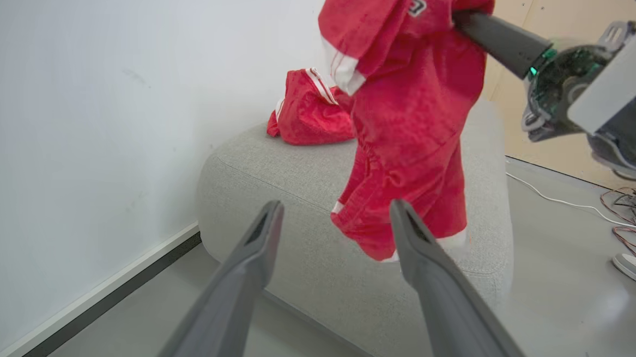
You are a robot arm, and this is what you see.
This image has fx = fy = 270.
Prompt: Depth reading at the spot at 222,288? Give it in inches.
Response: 3 inches

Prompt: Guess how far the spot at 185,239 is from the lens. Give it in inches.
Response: 26 inches

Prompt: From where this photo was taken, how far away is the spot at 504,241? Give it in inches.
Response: 14 inches

